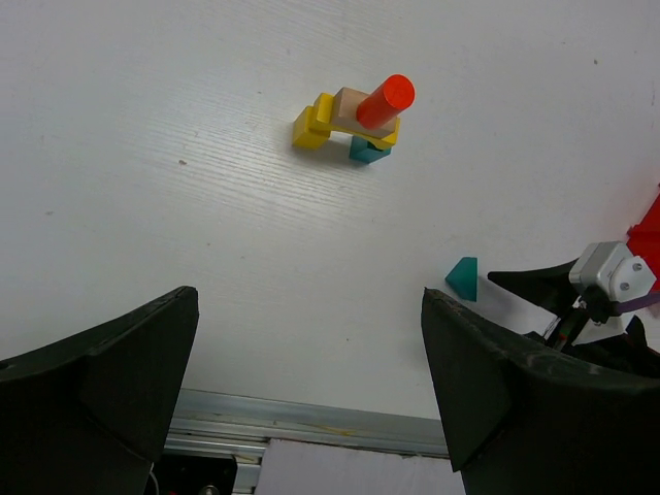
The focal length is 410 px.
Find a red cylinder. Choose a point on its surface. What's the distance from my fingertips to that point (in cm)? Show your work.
Where the fingertips would meet: pixel (307, 296), depth ≈ 14.9 cm
Red cylinder: pixel (387, 100), depth ≈ 27.2 cm
Forward = object depth − fingertip depth = 27.2 − 14.9 = 12.3 cm
Right of the fingertips ≈ 4.9 cm
Down from the fingertips ≈ -11.8 cm
Distance = √(forward² + right² + down²) = √(12.3² + 4.9² + (-11.8)²) = 17.7 cm
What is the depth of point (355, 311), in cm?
43.1
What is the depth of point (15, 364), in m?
0.078
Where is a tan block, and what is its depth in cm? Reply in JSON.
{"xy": [354, 104], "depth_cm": 31.9}
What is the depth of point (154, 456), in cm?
11.4
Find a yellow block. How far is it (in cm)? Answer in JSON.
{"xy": [309, 125], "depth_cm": 35.4}
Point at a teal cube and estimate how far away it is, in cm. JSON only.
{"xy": [368, 151], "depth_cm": 38.5}
